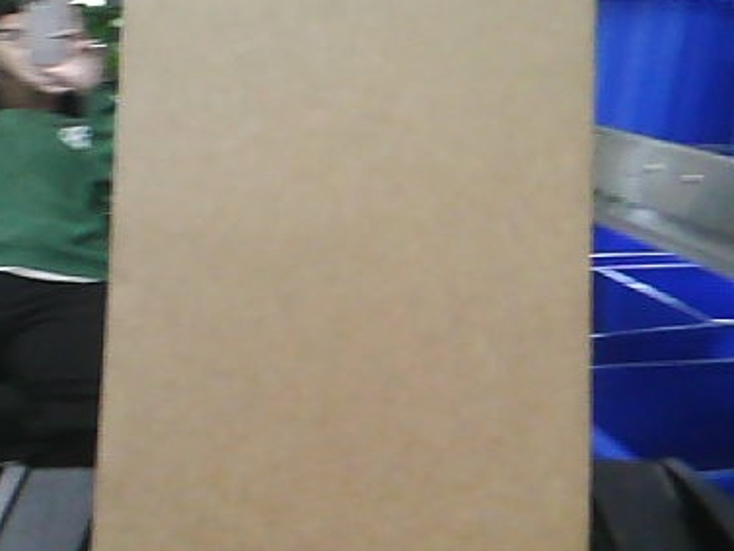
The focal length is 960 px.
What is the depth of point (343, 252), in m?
0.090
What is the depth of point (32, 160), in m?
1.815
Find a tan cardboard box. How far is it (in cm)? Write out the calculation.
Pixel: (351, 219)
Opposite edges: (112, 293), (589, 298)
Apparent span = √((589 − 112)² + (298 − 293)²) = 477 px
True span ≈ 4.5 cm
Distance = focal length × true span / apparent span = 960 × 4.5 / 477 = 9.1 cm
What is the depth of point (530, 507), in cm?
9.0
